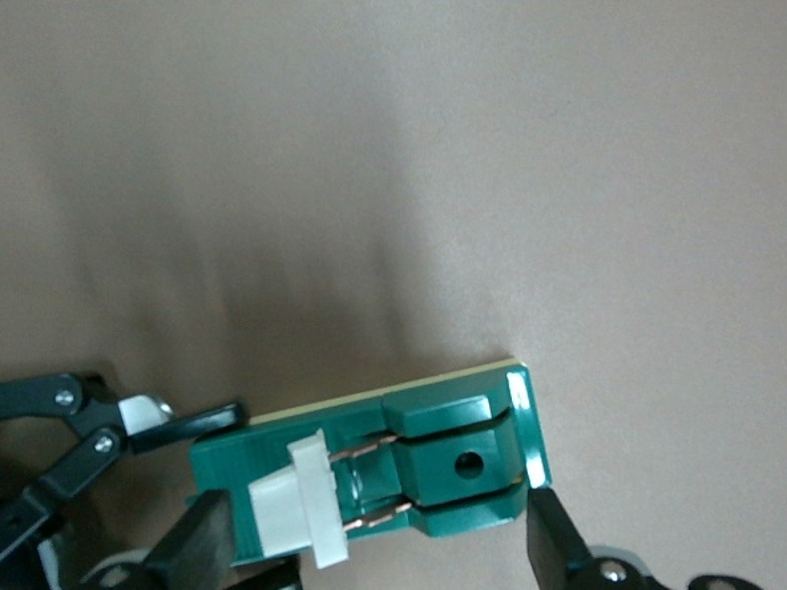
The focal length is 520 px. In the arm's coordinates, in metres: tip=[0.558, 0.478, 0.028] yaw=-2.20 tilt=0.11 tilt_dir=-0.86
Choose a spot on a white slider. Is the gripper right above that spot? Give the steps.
White slider: pixel (299, 501)
Spot straight below the gripper: (377, 508)
Error right in the picture ≈ -0.023 m
Error up in the picture ≈ 0.007 m
Picture right, in the arm's axes = (cos(yaw), sin(yaw)) = (cos(-2.20), sin(-2.20)) = (-0.589, -0.808)
Picture up, in the arm's axes = (-sin(yaw), cos(yaw)) = (0.808, -0.589)
Move = error right * picture right + error up * picture up = -0.023 * (-0.589, -0.808) + 0.007 * (0.808, -0.589) = (0.019, 0.014) m
Target = tip + move = (0.558, 0.478) + (0.019, 0.014) = (0.577, 0.492) m
Length of the move = sqrt(0.019^2 + 0.014^2) = 0.024 m
Lined up (within 0.02 m)? 0.024 >= 0.02, so no
